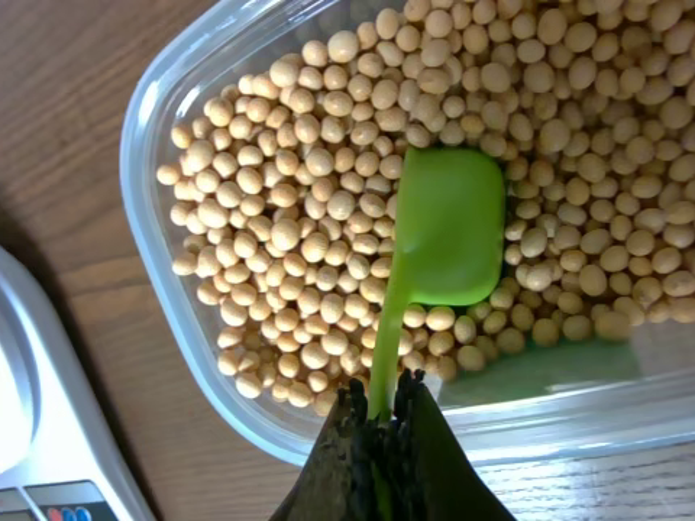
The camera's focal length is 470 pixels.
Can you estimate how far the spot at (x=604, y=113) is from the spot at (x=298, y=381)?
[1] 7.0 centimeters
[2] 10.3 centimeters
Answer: [2] 10.3 centimeters
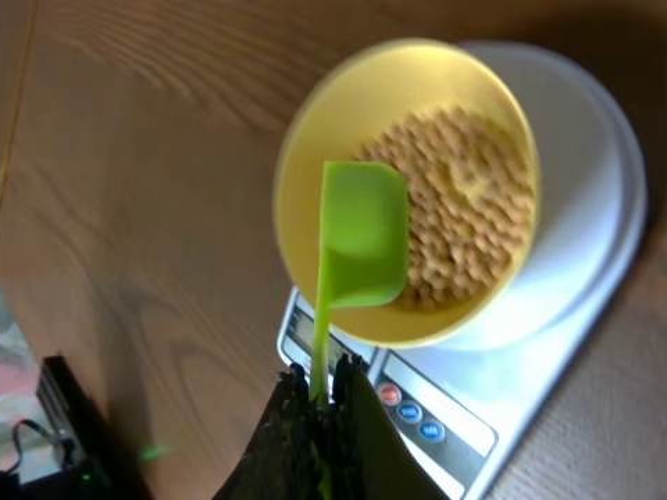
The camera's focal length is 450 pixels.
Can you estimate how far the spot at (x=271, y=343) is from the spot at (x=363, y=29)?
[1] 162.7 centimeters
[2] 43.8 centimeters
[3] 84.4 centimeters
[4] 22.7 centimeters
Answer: [4] 22.7 centimeters
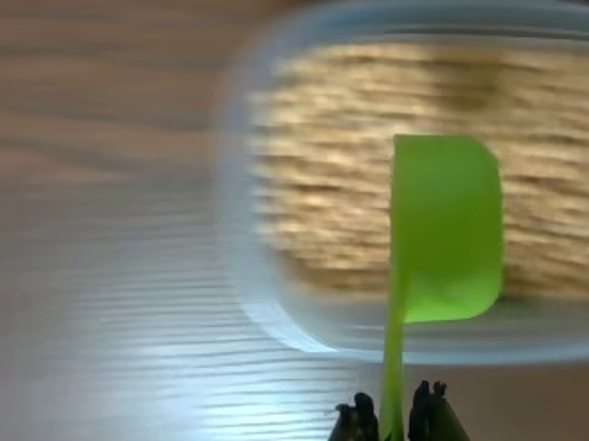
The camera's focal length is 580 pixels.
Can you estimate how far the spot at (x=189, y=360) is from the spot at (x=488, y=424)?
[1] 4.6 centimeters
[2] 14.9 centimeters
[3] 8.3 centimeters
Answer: [2] 14.9 centimeters
